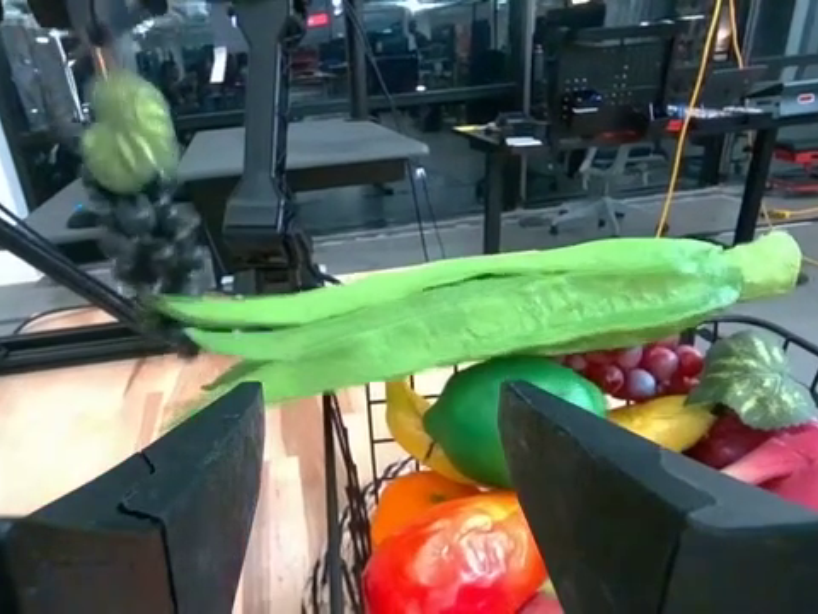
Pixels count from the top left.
Aligning the claw with the green round fruit near [460, 417] in the gripper's own frame takes 4.8cm right and 8.7cm down.
Projected onto the approach axis, the distance from the fingertips to the green round fruit near [460, 417] comes to 13.3cm.
